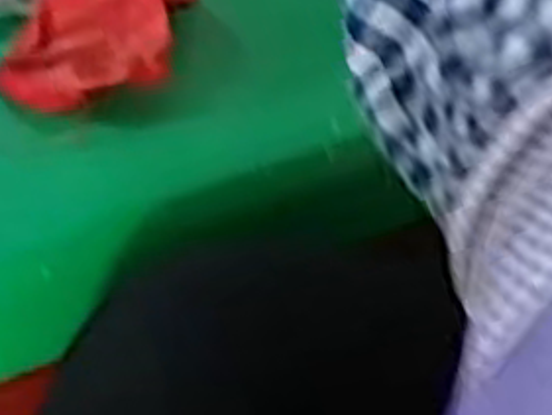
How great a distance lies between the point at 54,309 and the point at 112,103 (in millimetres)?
93

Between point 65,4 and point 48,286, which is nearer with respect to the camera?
point 48,286

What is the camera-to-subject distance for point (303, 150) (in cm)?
47.8

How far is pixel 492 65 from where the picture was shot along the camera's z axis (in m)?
0.17

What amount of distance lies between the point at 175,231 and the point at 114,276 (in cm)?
2.2

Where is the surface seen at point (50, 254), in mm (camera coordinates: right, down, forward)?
(-66, 14, 435)

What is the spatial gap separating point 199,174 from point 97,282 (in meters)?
0.05

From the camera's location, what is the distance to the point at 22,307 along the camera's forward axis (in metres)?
0.43

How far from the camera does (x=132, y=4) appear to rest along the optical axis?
518 millimetres

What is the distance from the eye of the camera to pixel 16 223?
17.66 inches

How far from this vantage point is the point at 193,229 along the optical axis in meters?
0.44

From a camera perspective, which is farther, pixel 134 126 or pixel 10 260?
pixel 134 126

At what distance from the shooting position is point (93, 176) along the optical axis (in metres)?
0.47

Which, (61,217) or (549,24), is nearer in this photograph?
(549,24)

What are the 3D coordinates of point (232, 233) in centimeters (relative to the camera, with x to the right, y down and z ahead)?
(-1.3, 0.8, 44.7)

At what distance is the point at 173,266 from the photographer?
43.9cm

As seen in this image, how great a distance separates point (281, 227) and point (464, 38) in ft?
0.88

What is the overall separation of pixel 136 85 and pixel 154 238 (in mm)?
79

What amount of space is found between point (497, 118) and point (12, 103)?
35.8cm

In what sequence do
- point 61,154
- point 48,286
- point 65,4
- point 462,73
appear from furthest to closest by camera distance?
point 65,4 > point 61,154 > point 48,286 > point 462,73

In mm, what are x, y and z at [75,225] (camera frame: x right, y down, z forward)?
(-60, 5, 444)

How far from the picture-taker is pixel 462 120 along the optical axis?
17.4 cm

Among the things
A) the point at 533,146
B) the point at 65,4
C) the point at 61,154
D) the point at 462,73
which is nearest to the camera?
the point at 533,146
